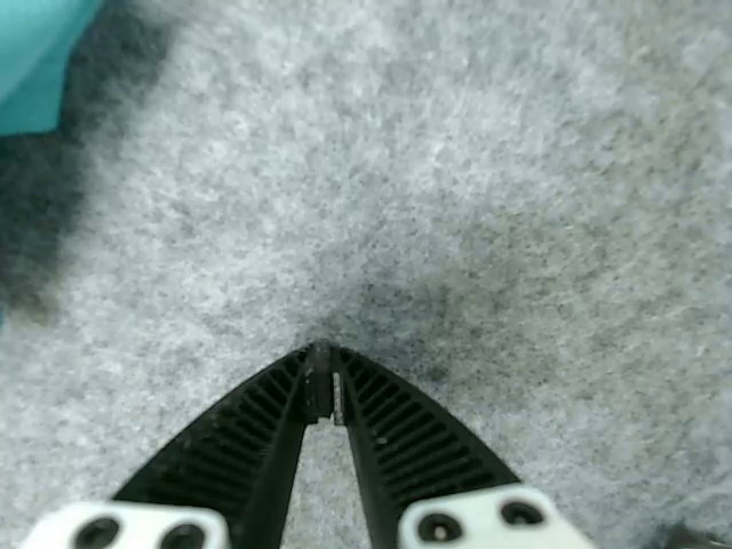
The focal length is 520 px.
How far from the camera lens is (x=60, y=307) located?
11.2 cm

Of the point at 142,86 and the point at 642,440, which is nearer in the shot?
the point at 142,86

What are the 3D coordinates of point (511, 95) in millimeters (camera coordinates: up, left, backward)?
(32, -29, -96)

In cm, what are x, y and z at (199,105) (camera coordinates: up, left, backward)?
(3.0, 2.8, -9.6)

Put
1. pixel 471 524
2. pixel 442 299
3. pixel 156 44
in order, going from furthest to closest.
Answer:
pixel 442 299 > pixel 156 44 > pixel 471 524

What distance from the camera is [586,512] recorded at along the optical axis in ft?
0.454

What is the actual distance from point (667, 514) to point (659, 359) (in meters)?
0.051

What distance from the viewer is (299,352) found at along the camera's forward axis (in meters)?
0.116

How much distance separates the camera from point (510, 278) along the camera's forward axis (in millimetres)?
111

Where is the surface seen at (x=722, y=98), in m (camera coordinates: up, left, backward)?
(0.032, -0.069, -0.097)

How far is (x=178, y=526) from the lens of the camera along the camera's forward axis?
0.071m

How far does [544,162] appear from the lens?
0.101m

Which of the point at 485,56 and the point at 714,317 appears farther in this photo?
the point at 714,317

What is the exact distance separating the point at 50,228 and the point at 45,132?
0.063ft

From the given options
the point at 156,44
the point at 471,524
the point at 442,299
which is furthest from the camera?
the point at 442,299

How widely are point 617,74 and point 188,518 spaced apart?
102mm

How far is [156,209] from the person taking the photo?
0.104 meters

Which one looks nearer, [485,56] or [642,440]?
[485,56]

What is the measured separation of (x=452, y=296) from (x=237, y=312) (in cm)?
4.7

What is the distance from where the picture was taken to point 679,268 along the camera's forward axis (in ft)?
0.363

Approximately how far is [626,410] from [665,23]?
8.5 centimetres

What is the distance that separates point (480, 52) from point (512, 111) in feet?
0.041

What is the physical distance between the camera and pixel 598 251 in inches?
4.28
